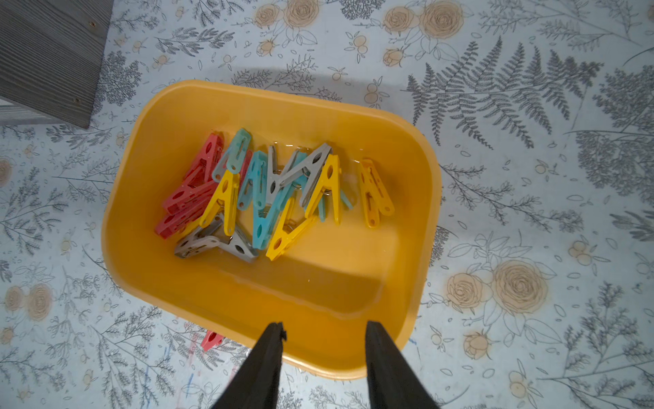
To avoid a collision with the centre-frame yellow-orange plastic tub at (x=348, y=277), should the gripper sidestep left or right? Left
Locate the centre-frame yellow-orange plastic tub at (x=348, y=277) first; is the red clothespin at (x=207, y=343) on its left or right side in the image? Left
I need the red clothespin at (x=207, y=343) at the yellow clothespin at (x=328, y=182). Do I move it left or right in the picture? Right
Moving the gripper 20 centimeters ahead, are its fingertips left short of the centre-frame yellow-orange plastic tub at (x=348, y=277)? No
